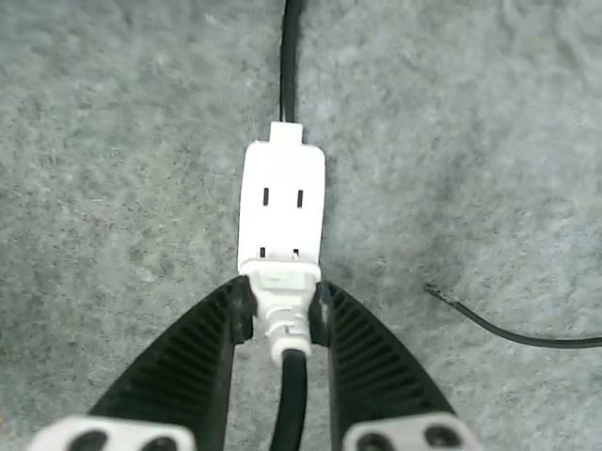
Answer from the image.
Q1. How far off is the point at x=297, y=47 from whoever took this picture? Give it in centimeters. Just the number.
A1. 15.6

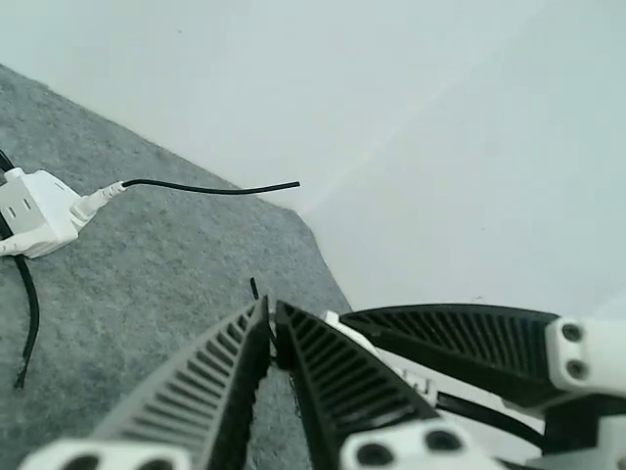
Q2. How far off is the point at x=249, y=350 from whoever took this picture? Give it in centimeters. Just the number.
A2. 11.1

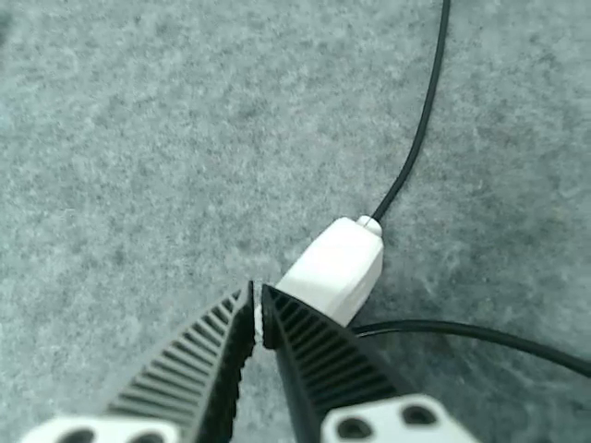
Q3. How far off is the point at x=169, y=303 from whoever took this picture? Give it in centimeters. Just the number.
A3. 20.7

